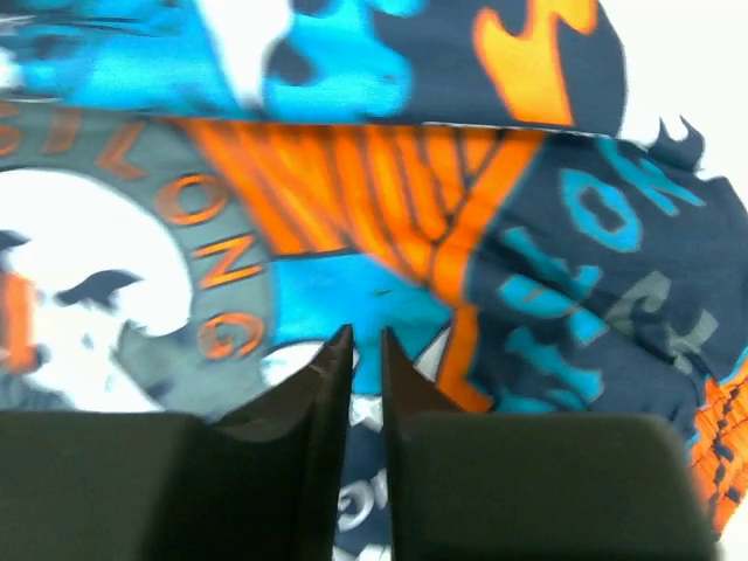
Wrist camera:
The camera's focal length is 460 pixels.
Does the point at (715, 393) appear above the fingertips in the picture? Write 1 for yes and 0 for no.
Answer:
0.
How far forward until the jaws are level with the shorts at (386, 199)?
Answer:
3.3cm.
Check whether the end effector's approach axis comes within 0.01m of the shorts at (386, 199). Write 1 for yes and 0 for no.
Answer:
0
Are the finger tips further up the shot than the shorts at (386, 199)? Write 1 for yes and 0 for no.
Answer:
0.
